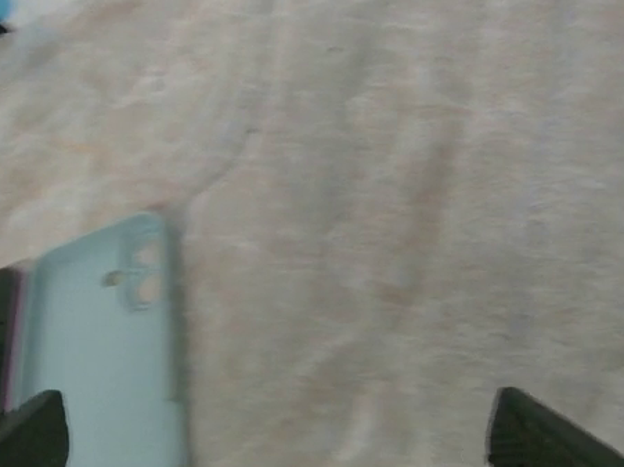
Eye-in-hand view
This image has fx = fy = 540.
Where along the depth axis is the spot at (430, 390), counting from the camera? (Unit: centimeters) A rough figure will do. 17 cm
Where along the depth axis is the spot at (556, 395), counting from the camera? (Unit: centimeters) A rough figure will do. 16 cm
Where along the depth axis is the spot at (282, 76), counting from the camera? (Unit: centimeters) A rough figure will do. 26 cm
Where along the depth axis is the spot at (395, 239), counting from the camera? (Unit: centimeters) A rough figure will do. 20 cm
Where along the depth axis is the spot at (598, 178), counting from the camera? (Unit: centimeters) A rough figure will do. 19 cm
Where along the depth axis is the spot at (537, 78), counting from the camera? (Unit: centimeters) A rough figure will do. 21 cm
